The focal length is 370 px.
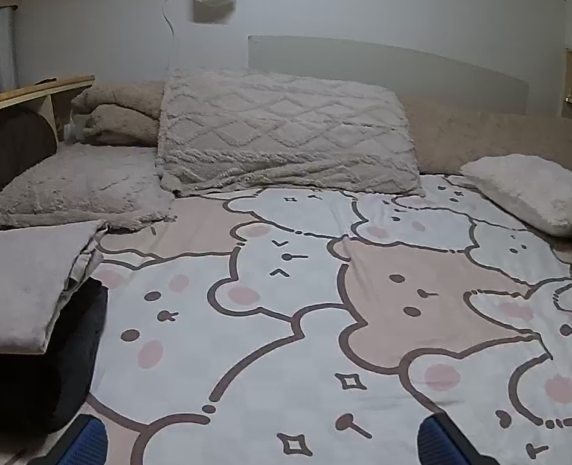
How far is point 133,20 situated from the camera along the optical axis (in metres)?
1.078

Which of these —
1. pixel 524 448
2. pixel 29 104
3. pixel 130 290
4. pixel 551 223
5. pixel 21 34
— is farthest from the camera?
pixel 21 34

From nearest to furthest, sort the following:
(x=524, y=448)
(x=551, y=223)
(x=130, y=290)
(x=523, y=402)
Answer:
1. (x=524, y=448)
2. (x=523, y=402)
3. (x=130, y=290)
4. (x=551, y=223)

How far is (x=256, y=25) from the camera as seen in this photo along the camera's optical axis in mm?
1143

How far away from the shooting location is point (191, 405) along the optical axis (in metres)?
0.318

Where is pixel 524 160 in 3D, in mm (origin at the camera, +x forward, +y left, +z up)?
(831, -633, 225)

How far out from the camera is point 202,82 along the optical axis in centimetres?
93.8

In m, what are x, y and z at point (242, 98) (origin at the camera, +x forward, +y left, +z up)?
(0.931, 0.107, 0.360)

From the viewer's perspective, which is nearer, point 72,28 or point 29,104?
point 29,104

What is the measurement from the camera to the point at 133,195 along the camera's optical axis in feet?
2.296

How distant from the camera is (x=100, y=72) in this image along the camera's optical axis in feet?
3.751

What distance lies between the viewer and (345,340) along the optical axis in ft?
1.358

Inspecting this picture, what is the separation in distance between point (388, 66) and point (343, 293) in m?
1.057

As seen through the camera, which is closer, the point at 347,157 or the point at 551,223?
the point at 551,223

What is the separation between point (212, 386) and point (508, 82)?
158.6 cm

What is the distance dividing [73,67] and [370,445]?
1.444m

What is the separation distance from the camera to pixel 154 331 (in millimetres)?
420

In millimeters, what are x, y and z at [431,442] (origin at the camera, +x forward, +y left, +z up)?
(91, -45, -60)

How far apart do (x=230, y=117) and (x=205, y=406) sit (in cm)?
74.6

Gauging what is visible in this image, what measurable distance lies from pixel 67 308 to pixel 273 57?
1100 millimetres

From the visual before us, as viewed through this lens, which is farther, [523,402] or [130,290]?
[130,290]

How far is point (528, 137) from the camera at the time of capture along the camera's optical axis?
1.097 metres

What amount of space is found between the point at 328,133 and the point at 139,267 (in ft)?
1.920
